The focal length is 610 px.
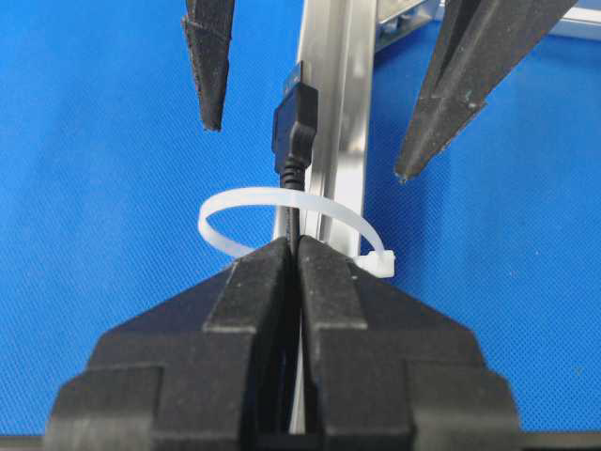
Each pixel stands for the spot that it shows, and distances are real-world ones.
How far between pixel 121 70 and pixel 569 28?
195 millimetres

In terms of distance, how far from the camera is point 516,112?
0.843ft

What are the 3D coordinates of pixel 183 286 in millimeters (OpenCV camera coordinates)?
(-40, 18, 216)

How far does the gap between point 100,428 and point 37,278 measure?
0.16 m

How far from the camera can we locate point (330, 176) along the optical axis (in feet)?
0.68

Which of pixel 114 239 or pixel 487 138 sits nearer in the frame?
pixel 114 239

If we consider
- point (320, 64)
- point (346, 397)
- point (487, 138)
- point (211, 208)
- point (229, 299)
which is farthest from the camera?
point (487, 138)

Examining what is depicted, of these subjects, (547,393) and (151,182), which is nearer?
(547,393)

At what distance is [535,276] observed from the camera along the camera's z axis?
22.4 cm

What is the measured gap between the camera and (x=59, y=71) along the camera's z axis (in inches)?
9.97

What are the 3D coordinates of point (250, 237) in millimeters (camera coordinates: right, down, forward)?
(-17, 1, 224)

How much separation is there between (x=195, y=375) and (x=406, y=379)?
1.09 inches

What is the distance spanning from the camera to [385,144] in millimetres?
246

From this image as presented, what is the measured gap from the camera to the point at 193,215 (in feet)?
0.75

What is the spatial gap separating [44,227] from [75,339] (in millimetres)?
45

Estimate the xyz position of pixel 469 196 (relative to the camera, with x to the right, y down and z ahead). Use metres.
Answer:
(0.067, -0.015, 0.238)

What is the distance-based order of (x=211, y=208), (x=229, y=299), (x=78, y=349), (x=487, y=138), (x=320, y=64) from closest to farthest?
(x=229, y=299) → (x=211, y=208) → (x=78, y=349) → (x=320, y=64) → (x=487, y=138)

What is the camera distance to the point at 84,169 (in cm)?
23.3

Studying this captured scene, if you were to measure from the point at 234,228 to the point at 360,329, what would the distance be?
13.7 cm

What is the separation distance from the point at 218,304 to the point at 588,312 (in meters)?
0.17

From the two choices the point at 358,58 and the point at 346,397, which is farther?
the point at 358,58

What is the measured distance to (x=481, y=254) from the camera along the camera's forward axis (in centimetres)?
22.7

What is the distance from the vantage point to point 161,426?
0.249ft
